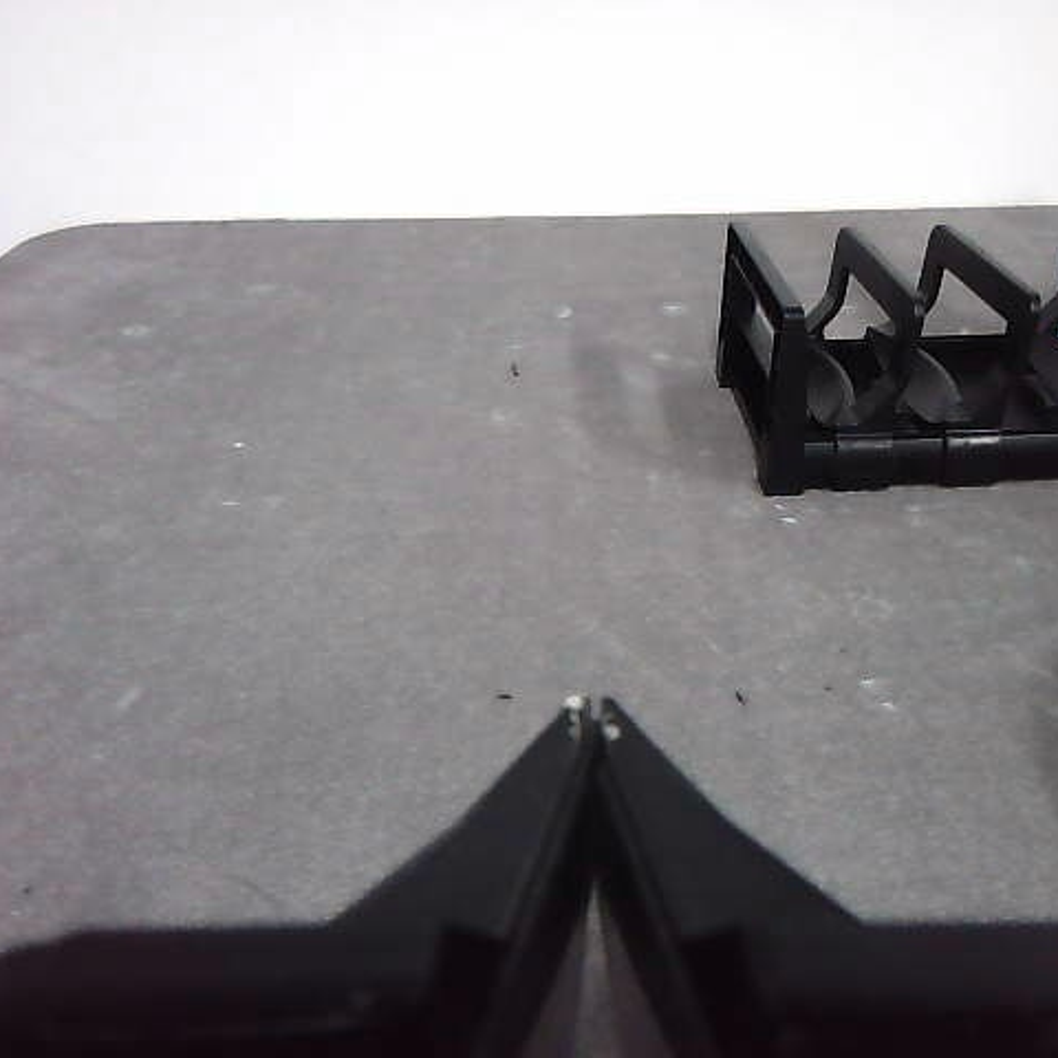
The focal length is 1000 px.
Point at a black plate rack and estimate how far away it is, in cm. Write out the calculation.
Pixel: (895, 406)
Opposite edges: (996, 264), (999, 478)
Size in pixels = √((999 - 996)² + (478 - 264)²) = 214 px
Real size ≈ 9.1 cm
Depth = focal length · real size / size in pixels = 1000 · 9.1 / 214 = 42.5 cm
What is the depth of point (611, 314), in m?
0.577
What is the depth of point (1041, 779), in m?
0.280
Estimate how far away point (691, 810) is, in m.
0.098
